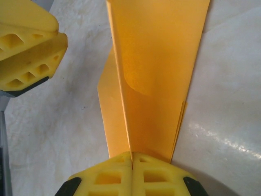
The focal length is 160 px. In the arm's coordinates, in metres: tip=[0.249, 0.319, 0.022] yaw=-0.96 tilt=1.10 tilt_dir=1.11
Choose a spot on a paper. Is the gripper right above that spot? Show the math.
Paper: at (155, 61)
Going straight down, the gripper lands at: (145, 161)
Gap right in the picture ≈ 0.019 m
Gap up in the picture ≈ 0.064 m
Picture right, in the arm's axes = (cos(yaw), sin(yaw)) = (cos(-0.96), sin(-0.96)) = (0.574, -0.819)
Picture up, in the arm's axes = (-sin(yaw), cos(yaw)) = (0.819, 0.574)
Move = gap right · picture right + gap up · picture up = 0.019 · (0.574, -0.819) + 0.064 · (0.819, 0.574) = (0.063, 0.021) m
Target = tip + move = (0.249, 0.319) + (0.063, 0.021) = (0.312, 0.340) m
Length of the move = √(0.063² + 0.021²) = 0.066 m
Lined up (within 0.02 m)? 0.066 ≥ 0.02, so no
